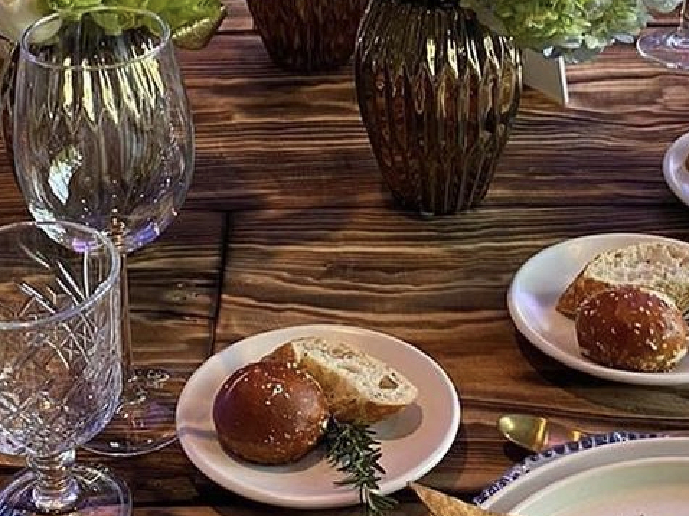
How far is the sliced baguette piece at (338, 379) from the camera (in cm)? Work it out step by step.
Endpoints: (303, 336), (386, 419)
Real size ≈ 8.4 cm
Size in the image = √((386 − 303)² + (419 − 336)²) = 117 px
Focal length ≈ 1490 px
Depth = focal length × real size / size in the image = 1490 × 8.4 / 117 = 107.0 cm
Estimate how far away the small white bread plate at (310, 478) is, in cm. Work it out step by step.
Endpoints: (175, 417), (460, 417)
Real size ≈ 20.2 cm
Size in the image = 460 − 175 = 285 px
Depth = focal length × real size / size in the image = 1490 × 20.2 / 285 = 105.6 cm
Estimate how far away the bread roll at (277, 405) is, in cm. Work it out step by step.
Endpoints: (211, 412), (329, 412)
Real size ≈ 8.1 cm
Size in the image = 329 − 211 = 118 px
Depth = focal length × real size / size in the image = 1490 × 8.1 / 118 = 102.3 cm
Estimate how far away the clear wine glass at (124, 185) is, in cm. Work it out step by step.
Endpoints: (54, 16), (161, 450)
Real size ≈ 32.8 cm
Size in the image = √((161 − 54)² + (450 − 16)²) = 447 px
Depth = focal length × real size / size in the image = 1490 × 32.8 / 447 = 109.3 cm
